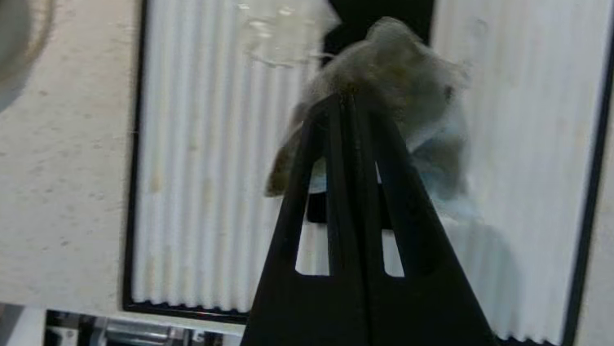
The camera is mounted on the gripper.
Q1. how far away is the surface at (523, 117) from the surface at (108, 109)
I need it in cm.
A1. Around 22.8 cm.

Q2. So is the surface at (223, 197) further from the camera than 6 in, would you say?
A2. Yes

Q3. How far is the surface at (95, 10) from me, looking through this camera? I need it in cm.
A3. I'd estimate 29.1 cm.

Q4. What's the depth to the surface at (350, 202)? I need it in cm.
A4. About 9.6 cm.

